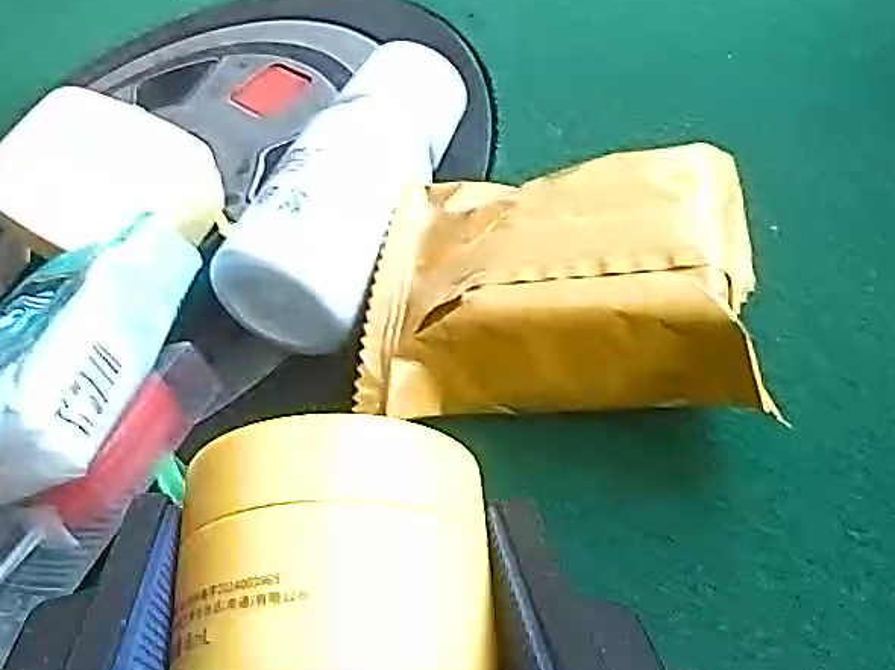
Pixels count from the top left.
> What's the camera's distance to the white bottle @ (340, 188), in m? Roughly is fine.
0.20 m
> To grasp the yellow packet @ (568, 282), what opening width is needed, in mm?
47 mm
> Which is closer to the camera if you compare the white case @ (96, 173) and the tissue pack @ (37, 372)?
The tissue pack
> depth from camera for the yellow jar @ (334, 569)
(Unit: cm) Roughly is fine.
10 cm
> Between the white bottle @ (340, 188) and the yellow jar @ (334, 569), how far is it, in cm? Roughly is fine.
11 cm
